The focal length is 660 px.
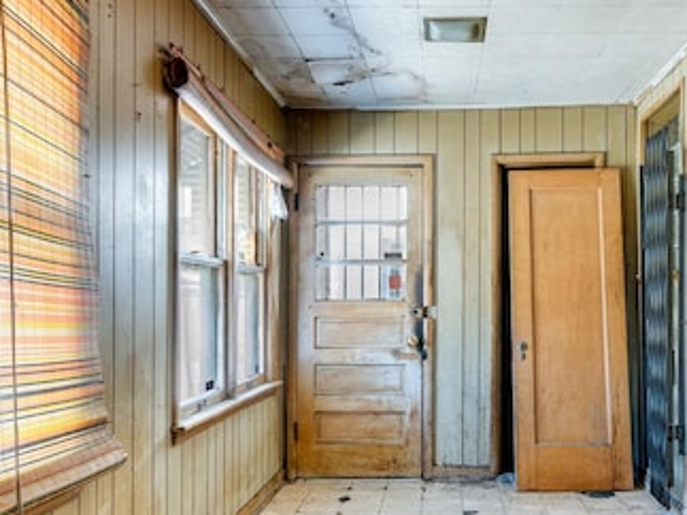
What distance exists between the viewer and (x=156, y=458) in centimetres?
259

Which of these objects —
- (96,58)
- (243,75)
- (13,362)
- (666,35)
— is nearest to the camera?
(13,362)

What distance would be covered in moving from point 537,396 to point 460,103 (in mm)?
1984

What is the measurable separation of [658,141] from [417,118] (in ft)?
5.25

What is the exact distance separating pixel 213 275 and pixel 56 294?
4.94ft

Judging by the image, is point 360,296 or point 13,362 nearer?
point 13,362

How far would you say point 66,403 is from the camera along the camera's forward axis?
6.23 feet

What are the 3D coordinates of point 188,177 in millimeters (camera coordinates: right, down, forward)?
(-643, -342, 3038)

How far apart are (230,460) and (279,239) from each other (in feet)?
5.00

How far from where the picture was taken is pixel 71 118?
1990mm

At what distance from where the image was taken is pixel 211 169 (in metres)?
3.25

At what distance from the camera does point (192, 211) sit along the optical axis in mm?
3085

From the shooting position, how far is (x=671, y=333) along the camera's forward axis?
3452 millimetres

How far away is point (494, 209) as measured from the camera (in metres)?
4.39

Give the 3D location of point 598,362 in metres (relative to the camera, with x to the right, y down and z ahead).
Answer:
(1.63, 0.68, 4.03)

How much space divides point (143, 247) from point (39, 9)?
0.88m

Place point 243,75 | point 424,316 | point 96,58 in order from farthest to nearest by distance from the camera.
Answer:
1. point 424,316
2. point 243,75
3. point 96,58

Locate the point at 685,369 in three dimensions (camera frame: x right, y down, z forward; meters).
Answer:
(1.77, 0.58, 3.19)

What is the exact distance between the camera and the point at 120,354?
90.6 inches

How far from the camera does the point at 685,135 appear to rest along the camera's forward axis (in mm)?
3195

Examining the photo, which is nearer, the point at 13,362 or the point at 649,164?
the point at 13,362

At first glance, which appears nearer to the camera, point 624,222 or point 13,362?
point 13,362

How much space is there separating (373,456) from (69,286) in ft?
9.85
